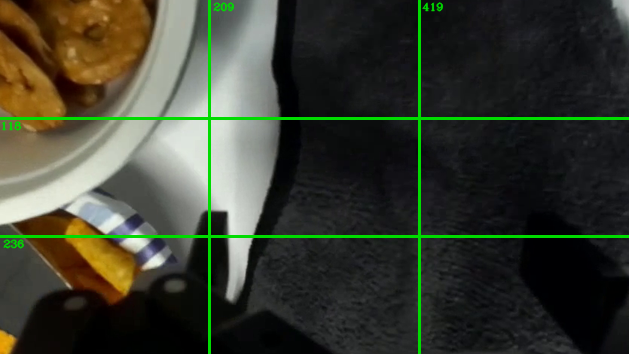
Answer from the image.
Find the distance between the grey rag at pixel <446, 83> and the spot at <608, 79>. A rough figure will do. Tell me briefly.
Around 0.05 m.
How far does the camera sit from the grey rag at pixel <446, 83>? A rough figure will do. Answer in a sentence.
It's roughly 0.19 m from the lens.
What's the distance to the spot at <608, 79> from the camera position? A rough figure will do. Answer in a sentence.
It's roughly 0.17 m from the lens.
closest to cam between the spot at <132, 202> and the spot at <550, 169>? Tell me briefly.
Closer: the spot at <550, 169>
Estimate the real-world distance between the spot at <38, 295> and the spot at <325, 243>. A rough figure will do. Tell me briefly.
Best guess: 0.10 m.
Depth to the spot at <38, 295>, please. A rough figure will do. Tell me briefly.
0.19 m, roughly.
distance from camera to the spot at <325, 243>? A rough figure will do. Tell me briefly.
Roughly 0.19 m.
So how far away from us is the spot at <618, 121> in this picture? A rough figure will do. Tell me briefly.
Estimated at 0.17 m.
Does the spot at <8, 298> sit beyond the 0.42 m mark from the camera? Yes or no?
No.
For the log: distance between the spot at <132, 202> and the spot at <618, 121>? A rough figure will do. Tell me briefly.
Estimated: 0.17 m.
